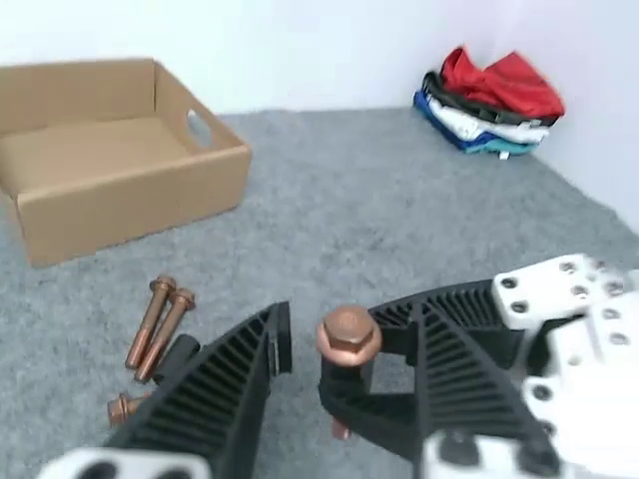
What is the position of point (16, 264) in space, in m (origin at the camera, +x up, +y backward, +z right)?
(-0.019, -0.334, -0.223)

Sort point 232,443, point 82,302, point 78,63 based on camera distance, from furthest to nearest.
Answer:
1. point 78,63
2. point 82,302
3. point 232,443

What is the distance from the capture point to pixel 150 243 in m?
0.384

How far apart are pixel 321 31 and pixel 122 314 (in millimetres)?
426

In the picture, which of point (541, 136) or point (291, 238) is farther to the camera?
point (541, 136)

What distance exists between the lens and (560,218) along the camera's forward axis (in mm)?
606

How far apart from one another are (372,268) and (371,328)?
296 mm

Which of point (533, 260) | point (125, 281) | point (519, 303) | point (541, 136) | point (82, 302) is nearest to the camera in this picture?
point (519, 303)

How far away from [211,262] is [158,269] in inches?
1.70

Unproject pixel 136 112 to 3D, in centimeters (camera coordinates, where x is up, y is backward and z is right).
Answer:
(14.2, -50.4, -20.2)

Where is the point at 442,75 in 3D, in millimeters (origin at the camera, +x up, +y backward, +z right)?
(259, -711, 197)

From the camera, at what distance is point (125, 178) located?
1.091 ft

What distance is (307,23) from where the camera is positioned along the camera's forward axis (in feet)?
1.814

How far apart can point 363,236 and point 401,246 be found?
0.042 metres

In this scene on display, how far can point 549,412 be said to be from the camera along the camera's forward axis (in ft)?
0.406

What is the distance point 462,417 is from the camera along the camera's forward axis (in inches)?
3.40

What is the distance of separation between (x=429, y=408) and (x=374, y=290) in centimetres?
32.9

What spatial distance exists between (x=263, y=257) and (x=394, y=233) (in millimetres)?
156

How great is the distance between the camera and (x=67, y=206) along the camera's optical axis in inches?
12.35

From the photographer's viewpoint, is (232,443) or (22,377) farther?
(22,377)

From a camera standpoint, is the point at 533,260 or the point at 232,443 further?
the point at 533,260

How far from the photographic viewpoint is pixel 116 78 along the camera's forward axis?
1.529 ft

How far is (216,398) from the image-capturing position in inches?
3.69
